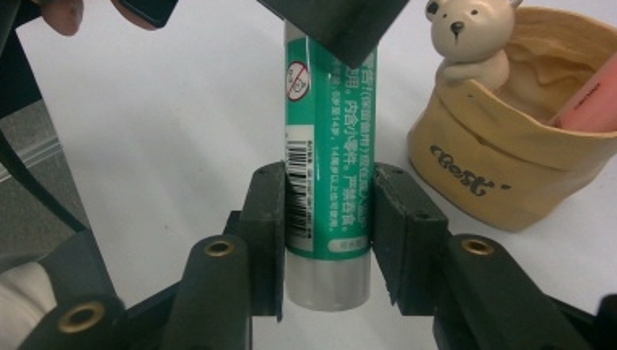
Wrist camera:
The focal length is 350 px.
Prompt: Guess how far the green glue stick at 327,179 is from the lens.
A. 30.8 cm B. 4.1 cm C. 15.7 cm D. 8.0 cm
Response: D

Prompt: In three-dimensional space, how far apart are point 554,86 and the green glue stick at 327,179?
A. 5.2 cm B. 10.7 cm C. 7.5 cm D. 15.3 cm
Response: D

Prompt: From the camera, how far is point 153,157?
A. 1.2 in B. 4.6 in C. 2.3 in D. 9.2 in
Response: D

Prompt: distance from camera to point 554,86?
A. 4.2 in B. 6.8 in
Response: B

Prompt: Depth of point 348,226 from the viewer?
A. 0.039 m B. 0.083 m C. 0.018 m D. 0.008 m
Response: B

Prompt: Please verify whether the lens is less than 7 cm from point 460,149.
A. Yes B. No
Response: B

